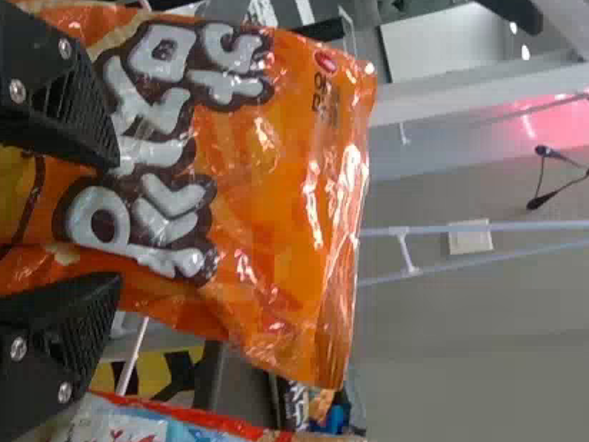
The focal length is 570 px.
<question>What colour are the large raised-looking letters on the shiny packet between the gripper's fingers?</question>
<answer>The large letters are white or pale grey with a dark outline.</answer>
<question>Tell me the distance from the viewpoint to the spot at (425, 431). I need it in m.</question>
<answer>around 1.635 m</answer>
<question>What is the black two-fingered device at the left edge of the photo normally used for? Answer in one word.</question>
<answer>Gripping</answer>
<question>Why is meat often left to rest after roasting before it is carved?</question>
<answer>Resting helps the meat hold on to its juices when it is cut.</answer>
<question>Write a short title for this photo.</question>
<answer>Gripper holding a snack packet</answer>
